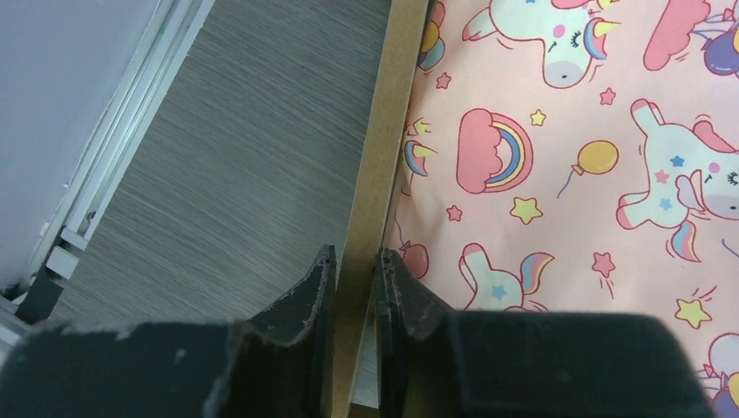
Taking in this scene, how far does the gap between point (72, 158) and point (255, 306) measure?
0.724 feet

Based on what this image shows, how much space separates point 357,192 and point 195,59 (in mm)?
238

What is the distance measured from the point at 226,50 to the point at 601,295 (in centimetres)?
30.3

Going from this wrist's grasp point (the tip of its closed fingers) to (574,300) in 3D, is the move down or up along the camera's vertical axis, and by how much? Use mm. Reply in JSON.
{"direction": "down", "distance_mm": 19}

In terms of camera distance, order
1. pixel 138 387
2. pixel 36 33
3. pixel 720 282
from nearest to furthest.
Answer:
pixel 138 387 < pixel 720 282 < pixel 36 33

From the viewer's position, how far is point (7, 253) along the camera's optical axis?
1.110 ft

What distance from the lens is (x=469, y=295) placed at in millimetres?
157

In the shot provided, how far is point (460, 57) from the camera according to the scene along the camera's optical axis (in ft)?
0.523

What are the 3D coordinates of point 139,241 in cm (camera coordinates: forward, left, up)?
(30.6, 18.8, -2.6)

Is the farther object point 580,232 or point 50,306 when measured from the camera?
point 50,306

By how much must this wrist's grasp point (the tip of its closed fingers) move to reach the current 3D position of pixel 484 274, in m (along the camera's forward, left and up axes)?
(0.009, -0.052, -0.009)

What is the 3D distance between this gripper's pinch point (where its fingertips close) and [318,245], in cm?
15.0

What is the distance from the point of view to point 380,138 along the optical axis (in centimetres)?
14.4

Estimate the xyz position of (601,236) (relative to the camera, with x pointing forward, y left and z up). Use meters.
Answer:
(0.156, -0.097, -0.011)

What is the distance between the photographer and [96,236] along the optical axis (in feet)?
1.014

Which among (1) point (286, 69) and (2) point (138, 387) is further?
(1) point (286, 69)

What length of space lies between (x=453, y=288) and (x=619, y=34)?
0.126 metres

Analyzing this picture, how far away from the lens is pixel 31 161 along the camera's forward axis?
0.309 metres

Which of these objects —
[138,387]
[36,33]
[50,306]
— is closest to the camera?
[138,387]

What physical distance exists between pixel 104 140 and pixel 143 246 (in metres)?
0.106

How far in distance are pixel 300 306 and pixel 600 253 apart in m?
0.132

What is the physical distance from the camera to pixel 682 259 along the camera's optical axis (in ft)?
0.499

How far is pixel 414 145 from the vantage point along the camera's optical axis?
16.2cm

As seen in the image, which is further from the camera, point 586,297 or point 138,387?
point 586,297

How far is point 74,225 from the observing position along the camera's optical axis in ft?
1.078

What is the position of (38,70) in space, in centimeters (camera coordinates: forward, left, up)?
(27.5, 24.4, 10.3)

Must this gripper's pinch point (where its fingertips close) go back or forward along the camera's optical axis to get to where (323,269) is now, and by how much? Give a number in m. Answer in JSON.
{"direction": "back", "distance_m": 0.033}
